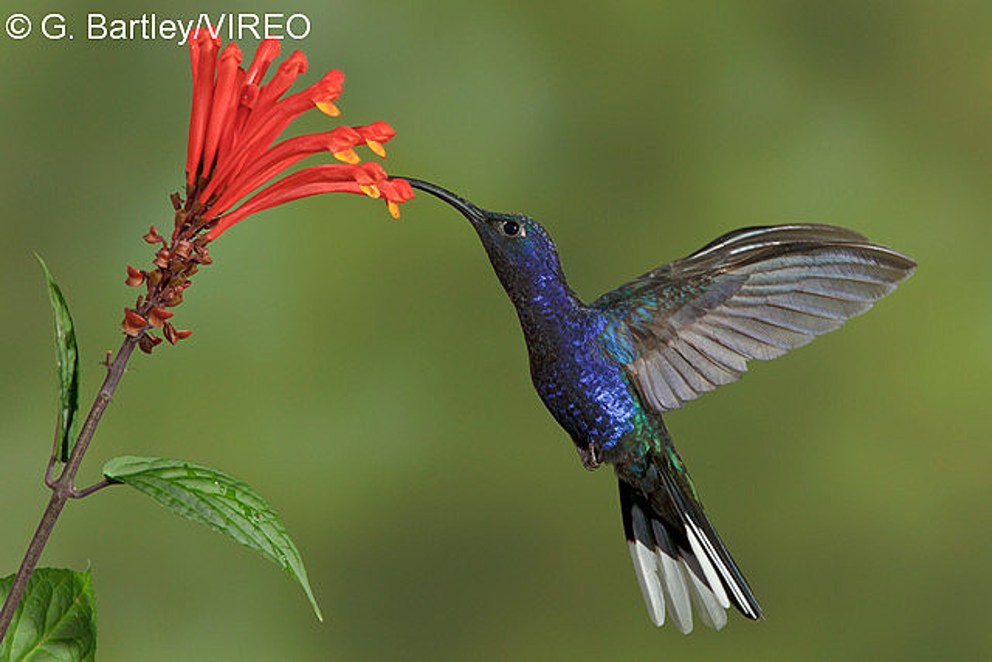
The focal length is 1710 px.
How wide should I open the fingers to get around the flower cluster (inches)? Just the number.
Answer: 2.2
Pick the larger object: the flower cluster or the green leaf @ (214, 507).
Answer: flower cluster
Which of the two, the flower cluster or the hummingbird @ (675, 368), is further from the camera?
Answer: hummingbird
